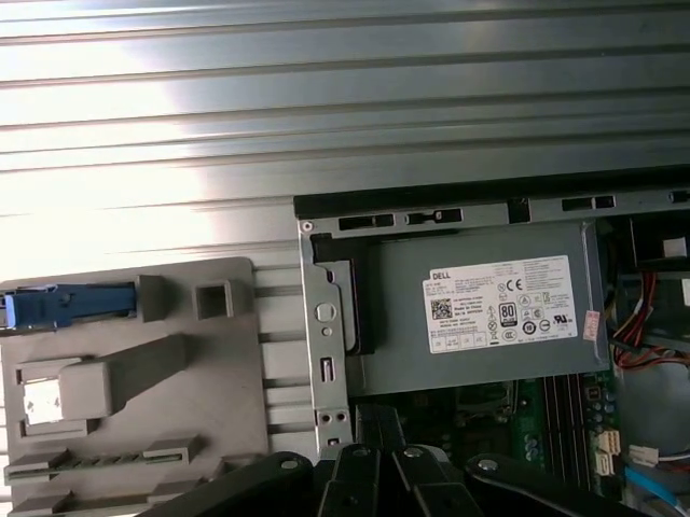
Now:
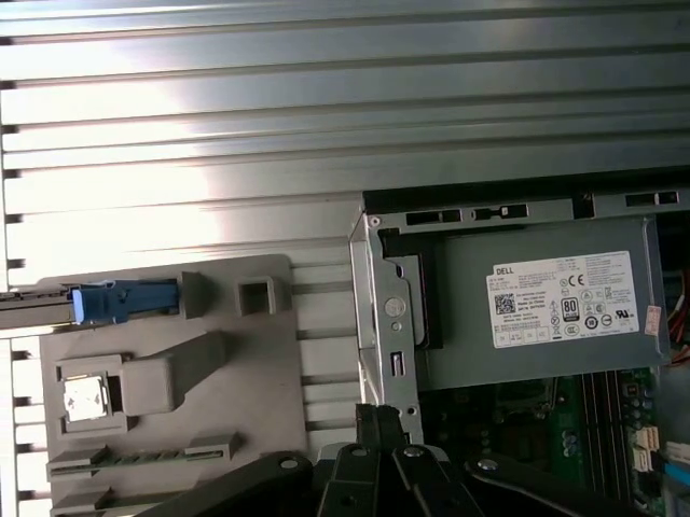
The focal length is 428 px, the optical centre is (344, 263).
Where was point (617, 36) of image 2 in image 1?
[581, 38]
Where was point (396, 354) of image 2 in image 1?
[326, 360]
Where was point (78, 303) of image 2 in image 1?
[10, 308]
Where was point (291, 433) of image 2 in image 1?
[253, 436]
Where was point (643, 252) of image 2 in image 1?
[582, 256]
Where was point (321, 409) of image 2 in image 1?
[283, 412]
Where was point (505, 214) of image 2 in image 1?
[439, 219]
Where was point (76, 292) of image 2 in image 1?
[8, 297]
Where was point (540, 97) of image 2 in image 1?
[505, 99]
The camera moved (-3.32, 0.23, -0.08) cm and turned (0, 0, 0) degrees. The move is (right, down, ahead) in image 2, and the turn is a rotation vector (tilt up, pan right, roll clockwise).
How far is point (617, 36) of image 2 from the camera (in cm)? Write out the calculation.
Same point in image 1: (581, 38)
Lens distortion: small
With the camera's turn undone = (581, 38) rotated by (0, 0, 0) degrees = (581, 38)
Shift in x = 581 − 617 = -36 px
Pixels from centre = 581 − 344 = 237 px
Depth = (focal length × move right − pixels from centre × move ahead) ÷ shift = (428 × (-3.32) − 237 × (-0.08)) ÷ (-36) = (-1420.96 − (-18.96)) ÷ (-36) = -1402 ÷ (-36) = 38.9 cm
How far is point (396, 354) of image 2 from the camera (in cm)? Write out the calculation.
Same point in image 1: (326, 360)
Lens distortion: small
With the camera's turn undone = (326, 360) rotated by (0, 0, 0) degrees = (326, 360)
Shift in x = 326 − 396 = -70 px
Pixels from centre = 326 − 344 = -18 px
Depth = (focal length × move right − pixels from centre × move ahead) ÷ shift = (428 × (-3.32) − (-18) × (-0.08)) ÷ (-70) = (-1420.96 − 1.44) ÷ (-70) = -1422.4 ÷ (-70) = 20.3 cm
